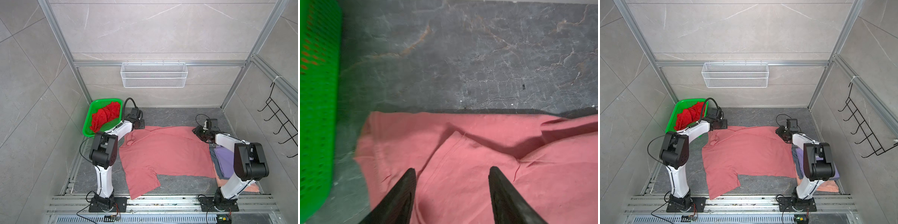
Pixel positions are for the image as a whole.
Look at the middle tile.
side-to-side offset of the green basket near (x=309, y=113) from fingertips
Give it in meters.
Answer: Left 0.160 m.
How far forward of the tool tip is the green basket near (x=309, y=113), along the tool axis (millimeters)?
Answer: About 66 mm.
